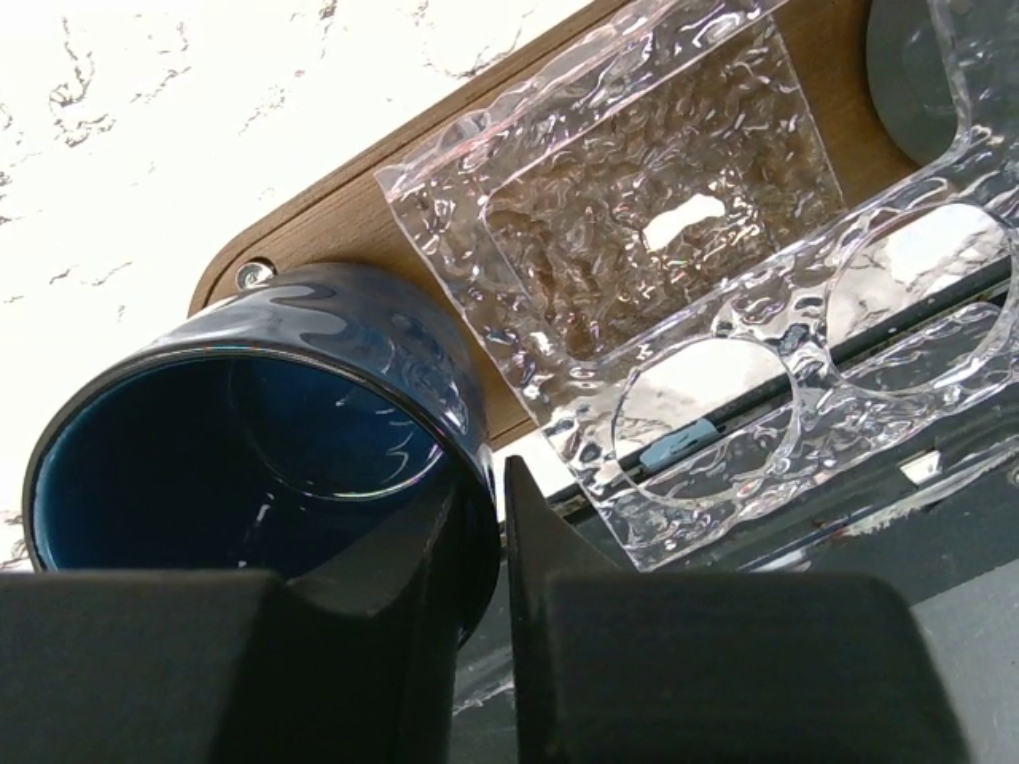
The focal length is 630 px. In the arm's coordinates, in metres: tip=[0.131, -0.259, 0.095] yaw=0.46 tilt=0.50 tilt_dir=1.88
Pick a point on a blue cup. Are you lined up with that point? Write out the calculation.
Blue cup: pixel (239, 462)
Going straight down, the gripper lands at: (486, 468)
Error right in the picture ≈ -0.071 m
Error up in the picture ≈ -0.014 m
Picture right, in the arm's axes = (cos(yaw), sin(yaw)) = (cos(0.46), sin(0.46)) = (0.896, 0.444)
Picture up, in the arm's axes = (-sin(yaw), cos(yaw)) = (-0.444, 0.896)
Move = error right · picture right + error up · picture up = -0.071 · (0.896, 0.444) + (-0.014) · (-0.444, 0.896) = (-0.057, -0.044) m
New position = tip + move = (0.131, -0.259) + (-0.057, -0.044) = (0.074, -0.303) m
Distance to move = √((-0.057)² + (-0.044)²) = 0.072 m
Lined up (within 0.02 m)? 0.072 ≥ 0.02, so no
